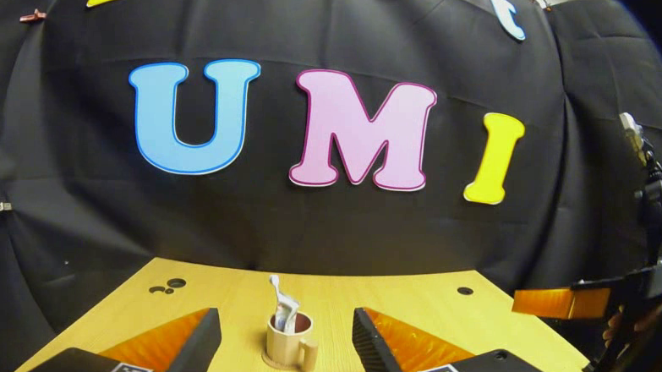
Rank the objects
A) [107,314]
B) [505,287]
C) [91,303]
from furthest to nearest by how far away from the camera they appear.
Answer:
[505,287]
[91,303]
[107,314]

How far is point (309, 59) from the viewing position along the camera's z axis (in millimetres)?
589

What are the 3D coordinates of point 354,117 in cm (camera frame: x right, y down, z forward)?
(5.9, -18.3, 62.5)

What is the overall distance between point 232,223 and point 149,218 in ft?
0.795

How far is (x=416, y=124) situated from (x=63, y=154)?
979 millimetres

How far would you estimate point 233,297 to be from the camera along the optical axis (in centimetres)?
56.8

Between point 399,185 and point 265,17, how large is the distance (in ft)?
1.971

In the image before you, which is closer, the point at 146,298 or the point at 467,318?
the point at 146,298

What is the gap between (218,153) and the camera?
589mm

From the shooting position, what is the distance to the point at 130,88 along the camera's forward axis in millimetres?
509

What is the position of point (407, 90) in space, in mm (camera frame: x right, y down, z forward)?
(200, -272, 634)

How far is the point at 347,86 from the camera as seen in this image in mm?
608

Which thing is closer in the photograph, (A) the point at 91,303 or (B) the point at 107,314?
(B) the point at 107,314

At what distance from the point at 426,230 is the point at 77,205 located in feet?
3.295

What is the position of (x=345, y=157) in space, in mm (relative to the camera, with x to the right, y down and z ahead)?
(35, -77, 643)

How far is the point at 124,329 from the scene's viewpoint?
1.120 ft

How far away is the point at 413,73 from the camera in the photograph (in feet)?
2.085

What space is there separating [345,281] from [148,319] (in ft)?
1.734

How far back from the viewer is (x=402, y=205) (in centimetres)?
70.2

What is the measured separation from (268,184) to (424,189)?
1.343 feet

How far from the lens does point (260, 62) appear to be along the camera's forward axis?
571 mm

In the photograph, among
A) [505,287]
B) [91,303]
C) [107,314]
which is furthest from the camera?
[505,287]

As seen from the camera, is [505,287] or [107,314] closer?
[107,314]
